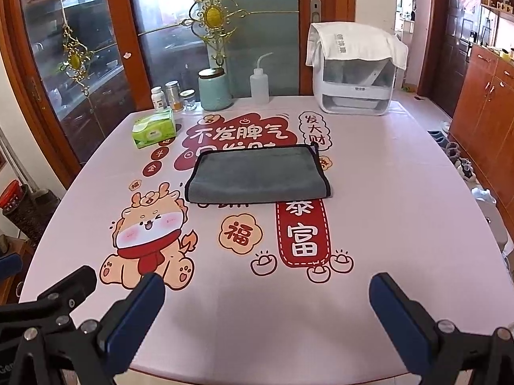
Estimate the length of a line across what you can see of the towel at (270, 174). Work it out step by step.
Actual size ≈ 30.3 cm
Endpoints: (187, 180), (323, 171)
Size in pixels = √((323 - 187)² + (180 - 171)²) = 136 px
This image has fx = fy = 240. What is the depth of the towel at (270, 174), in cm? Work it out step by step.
Depth = focal length × actual size / size in pixels = 240 × 30.3 / 136 = 53.5 cm
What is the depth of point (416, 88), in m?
2.765
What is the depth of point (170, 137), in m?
0.694
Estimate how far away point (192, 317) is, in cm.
34.2
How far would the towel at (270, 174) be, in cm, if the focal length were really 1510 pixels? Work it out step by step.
Depth = focal length × actual size / size in pixels = 1510 × 30.3 / 136 = 336.4 cm
